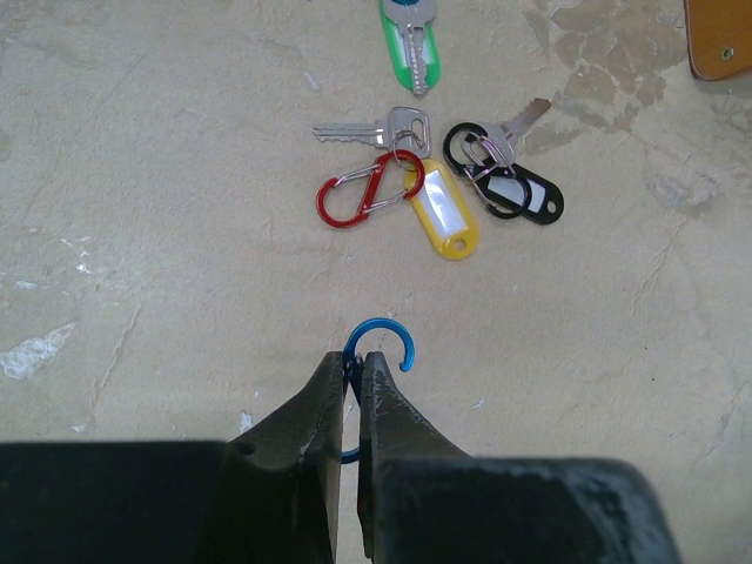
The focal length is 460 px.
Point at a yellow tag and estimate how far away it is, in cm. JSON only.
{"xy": [440, 206], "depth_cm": 21.0}
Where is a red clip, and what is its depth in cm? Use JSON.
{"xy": [374, 170], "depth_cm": 20.0}
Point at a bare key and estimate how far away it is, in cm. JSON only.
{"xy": [390, 134], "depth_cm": 20.7}
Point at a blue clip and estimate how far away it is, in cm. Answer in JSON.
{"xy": [354, 367], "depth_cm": 13.7}
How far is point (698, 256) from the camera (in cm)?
24.9
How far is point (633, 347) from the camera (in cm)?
24.0
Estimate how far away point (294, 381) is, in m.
0.200
